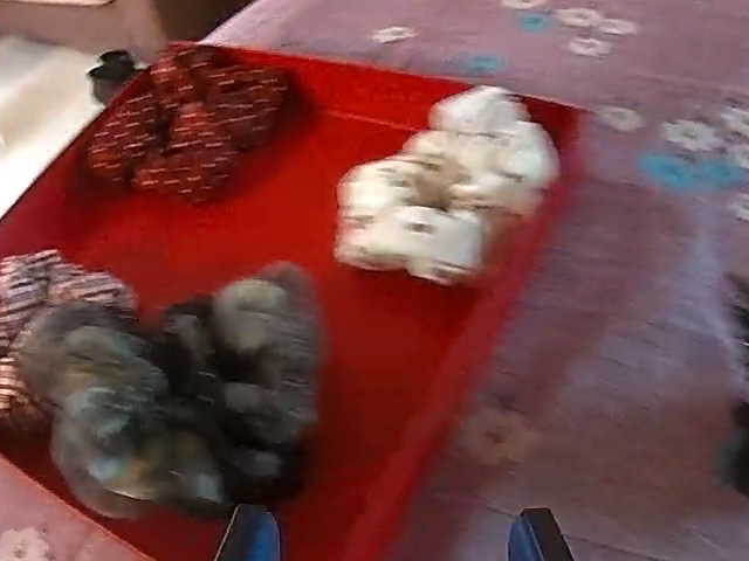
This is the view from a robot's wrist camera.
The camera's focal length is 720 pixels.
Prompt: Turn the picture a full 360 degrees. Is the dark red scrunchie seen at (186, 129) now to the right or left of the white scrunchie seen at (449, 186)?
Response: left

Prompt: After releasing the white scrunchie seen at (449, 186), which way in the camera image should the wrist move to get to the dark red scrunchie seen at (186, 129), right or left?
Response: left

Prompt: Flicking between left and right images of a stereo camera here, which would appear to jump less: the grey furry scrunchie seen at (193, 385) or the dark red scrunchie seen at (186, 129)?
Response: the dark red scrunchie

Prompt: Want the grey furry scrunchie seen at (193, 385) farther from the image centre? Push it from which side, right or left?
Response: right

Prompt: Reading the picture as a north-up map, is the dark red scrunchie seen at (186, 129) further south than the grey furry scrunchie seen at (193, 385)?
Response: no

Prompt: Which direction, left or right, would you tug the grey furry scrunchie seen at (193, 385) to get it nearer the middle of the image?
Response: right

